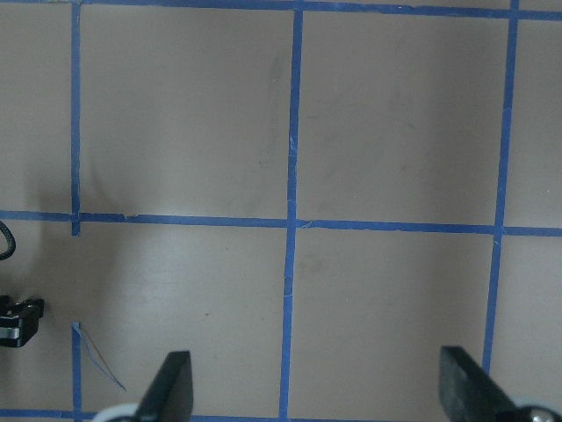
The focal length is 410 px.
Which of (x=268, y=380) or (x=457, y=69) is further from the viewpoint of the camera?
(x=268, y=380)

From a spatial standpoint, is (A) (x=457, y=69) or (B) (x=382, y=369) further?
(B) (x=382, y=369)

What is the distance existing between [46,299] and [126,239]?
119 mm

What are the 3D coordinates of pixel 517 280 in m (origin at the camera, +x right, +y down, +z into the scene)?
(0.275, 0.081, 0.477)

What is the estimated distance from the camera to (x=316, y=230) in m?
0.470

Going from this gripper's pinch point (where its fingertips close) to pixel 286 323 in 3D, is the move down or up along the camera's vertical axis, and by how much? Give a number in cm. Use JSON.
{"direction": "down", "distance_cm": 7.4}

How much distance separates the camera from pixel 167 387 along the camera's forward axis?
0.119m

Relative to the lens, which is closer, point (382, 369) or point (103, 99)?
point (103, 99)

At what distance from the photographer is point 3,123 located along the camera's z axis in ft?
1.499

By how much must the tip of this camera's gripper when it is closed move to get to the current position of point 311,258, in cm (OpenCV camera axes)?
(2.1, -0.3, 31.3)

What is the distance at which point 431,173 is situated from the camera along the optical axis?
46.5 centimetres

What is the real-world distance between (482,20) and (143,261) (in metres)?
0.467

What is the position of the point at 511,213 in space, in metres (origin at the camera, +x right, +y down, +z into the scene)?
(0.263, 0.002, 0.469)

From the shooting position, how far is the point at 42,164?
461mm

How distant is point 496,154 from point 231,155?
0.986 ft

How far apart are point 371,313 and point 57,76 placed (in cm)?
44.7

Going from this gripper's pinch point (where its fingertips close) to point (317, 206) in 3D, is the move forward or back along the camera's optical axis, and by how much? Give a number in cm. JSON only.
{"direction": "forward", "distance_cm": 30.8}

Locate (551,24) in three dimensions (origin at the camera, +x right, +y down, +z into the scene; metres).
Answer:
(0.298, -0.208, 0.450)

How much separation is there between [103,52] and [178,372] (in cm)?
42.6

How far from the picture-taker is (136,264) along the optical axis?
47.3 cm

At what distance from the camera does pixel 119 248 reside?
18.55 inches

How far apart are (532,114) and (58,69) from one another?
53.3 centimetres

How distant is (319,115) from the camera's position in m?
0.458

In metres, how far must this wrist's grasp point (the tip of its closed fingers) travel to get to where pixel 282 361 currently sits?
0.347

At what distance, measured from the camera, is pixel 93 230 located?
0.469m
